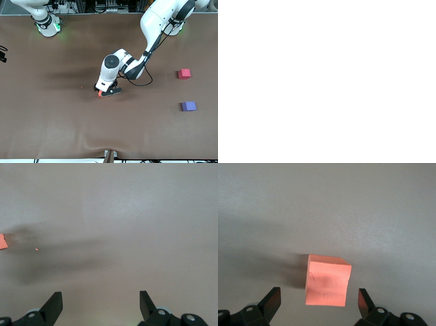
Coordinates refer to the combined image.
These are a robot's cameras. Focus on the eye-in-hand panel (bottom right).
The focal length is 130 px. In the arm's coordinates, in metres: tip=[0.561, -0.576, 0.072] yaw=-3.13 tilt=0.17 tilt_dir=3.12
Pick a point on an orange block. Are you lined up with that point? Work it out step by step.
Orange block: pixel (327, 280)
Where the gripper would land: (318, 290)
Gap right in the picture ≈ 0.013 m
Gap up in the picture ≈ 0.013 m
Picture right, in the arm's axes = (cos(yaw), sin(yaw)) = (cos(-3.13), sin(-3.13)) = (-1.000, -0.012)
Picture up, in the arm's axes = (-sin(yaw), cos(yaw)) = (0.012, -1.000)
Move = gap right × picture right + gap up × picture up = 0.013 × (-1.000, -0.012) + 0.013 × (0.012, -1.000) = (-0.013, -0.013) m
Goal = tip + move = (0.561, -0.576) + (-0.013, -0.013) = (0.548, -0.589) m
Distance to move = √((-0.013)² + (-0.013)²) = 0.018 m
Lined up (within 0.02 m)? 0.018 < 0.02, so yes
